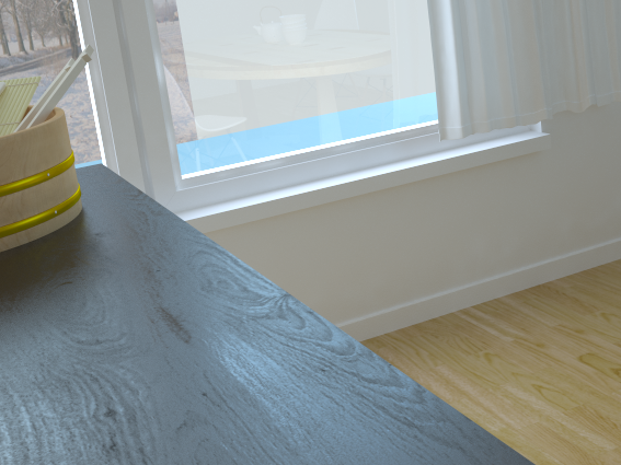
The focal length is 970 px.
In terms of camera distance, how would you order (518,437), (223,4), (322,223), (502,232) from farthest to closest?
(502,232)
(322,223)
(223,4)
(518,437)

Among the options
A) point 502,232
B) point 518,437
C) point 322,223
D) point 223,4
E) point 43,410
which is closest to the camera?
point 43,410

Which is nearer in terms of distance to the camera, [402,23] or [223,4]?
[223,4]

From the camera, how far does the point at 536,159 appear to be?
10.9 ft

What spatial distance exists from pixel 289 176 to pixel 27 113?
1604 millimetres

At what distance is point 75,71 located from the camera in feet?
4.71

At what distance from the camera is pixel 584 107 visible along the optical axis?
10.5ft

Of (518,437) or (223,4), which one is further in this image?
(223,4)

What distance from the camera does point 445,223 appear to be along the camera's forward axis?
3.22 meters

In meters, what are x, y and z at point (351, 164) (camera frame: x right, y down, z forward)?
(0.13, -0.22, 3.10)

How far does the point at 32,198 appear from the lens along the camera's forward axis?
1245 millimetres

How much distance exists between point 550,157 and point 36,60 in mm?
1737

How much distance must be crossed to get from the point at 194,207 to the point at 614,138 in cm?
157

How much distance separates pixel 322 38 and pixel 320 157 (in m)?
0.37

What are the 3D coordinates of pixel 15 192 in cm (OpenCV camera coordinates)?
(-36, -5, 122)

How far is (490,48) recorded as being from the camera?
119 inches

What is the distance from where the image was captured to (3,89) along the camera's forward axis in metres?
1.49

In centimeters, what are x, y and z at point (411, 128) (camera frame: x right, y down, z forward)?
(33, -35, 319)

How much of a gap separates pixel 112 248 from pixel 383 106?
2.07 meters

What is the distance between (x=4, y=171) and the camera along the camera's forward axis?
1.21 meters

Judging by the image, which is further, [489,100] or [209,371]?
[489,100]

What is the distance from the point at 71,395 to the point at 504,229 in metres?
2.69

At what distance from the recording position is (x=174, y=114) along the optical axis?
9.39 ft
